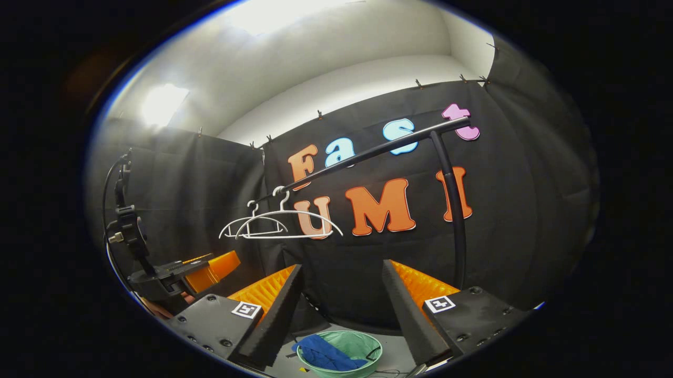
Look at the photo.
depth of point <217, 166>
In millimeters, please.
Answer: 1074 millimeters.
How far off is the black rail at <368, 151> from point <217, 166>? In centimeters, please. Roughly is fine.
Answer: 127 centimeters.
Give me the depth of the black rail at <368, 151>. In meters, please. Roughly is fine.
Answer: 0.33 meters.
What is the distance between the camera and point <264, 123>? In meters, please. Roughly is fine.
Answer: 2.04 meters.
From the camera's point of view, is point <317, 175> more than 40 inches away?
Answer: No.
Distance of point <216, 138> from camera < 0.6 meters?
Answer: No.
